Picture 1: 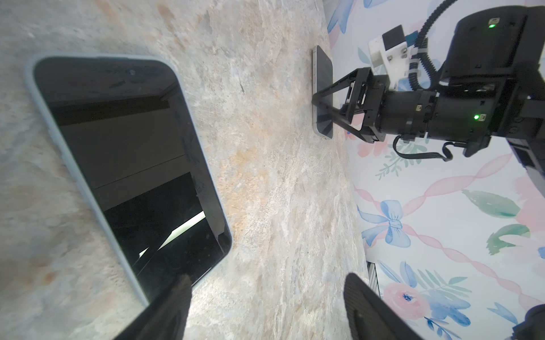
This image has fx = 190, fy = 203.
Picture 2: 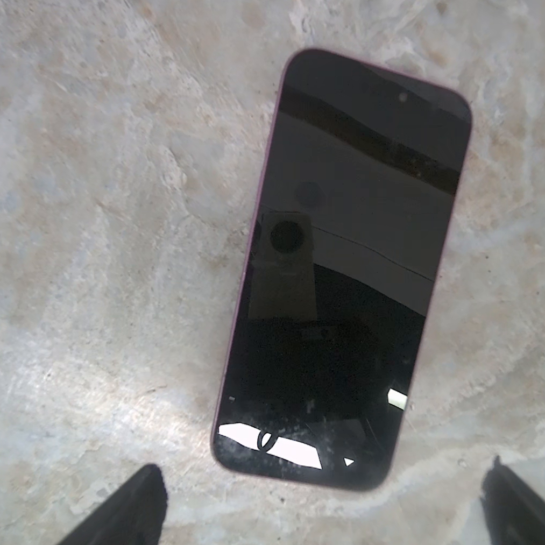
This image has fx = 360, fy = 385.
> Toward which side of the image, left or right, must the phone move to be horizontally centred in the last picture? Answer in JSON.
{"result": "left"}
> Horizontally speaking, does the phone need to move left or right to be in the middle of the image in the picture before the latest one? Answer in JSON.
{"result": "right"}
